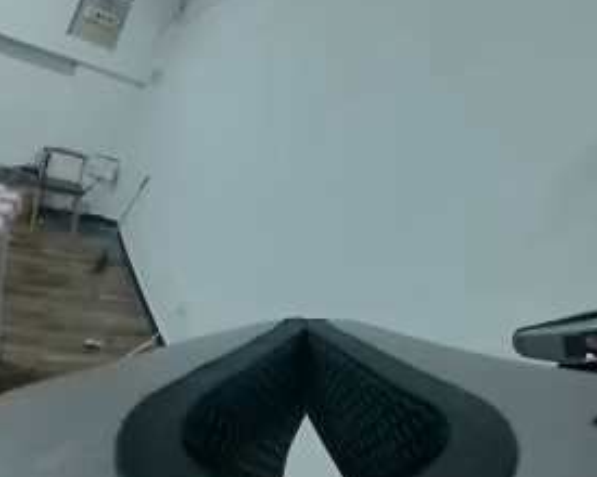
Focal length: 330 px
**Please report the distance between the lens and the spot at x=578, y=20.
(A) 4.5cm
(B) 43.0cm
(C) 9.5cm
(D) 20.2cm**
B

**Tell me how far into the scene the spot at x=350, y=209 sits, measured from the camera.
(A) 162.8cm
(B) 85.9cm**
B

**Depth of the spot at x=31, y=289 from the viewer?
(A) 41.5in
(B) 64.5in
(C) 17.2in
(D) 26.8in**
B

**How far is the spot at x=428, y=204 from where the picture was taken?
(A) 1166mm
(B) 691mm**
B

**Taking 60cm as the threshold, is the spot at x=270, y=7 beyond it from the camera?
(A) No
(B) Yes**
B

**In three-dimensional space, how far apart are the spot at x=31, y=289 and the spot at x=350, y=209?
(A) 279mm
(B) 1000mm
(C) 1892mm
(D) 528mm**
C

